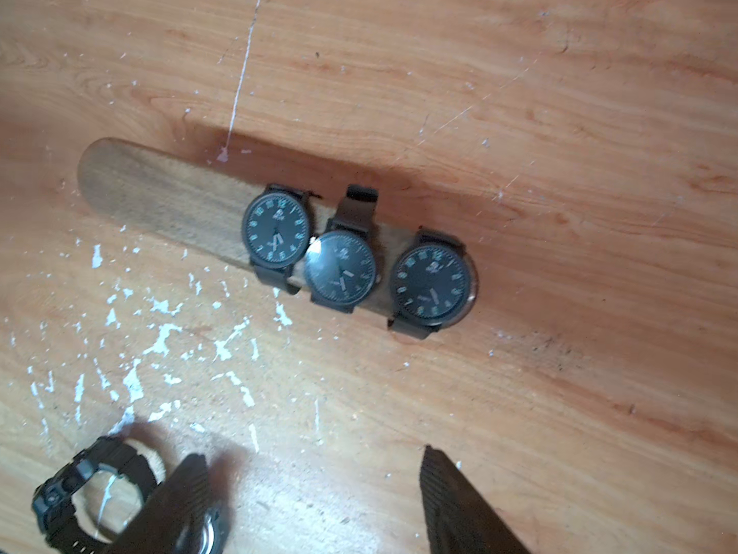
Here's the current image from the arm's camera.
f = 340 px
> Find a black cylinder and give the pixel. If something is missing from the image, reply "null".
null
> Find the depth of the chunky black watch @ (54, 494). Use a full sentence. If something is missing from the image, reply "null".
The camera is separated from the chunky black watch @ (54, 494) by 196 mm.
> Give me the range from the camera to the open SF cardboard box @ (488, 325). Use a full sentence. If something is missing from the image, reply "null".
null
